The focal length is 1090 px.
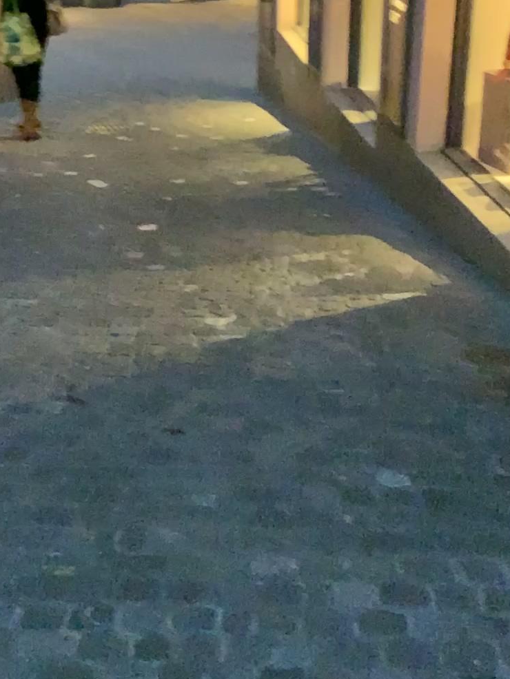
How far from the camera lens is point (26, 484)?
2.92m

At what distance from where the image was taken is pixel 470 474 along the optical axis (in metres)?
2.94

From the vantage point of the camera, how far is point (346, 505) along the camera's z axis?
2.79m

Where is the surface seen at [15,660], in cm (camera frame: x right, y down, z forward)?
(-47, 63, 221)

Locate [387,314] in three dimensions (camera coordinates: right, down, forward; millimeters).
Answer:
(502, -98, 4176)

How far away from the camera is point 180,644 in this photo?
226 cm

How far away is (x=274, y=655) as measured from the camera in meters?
2.22

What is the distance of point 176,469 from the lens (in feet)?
9.81

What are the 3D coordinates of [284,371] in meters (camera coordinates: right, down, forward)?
(0.10, 0.10, 3.65)

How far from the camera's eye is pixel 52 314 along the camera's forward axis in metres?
4.21

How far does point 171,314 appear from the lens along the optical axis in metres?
4.20

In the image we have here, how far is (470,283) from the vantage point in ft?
14.8
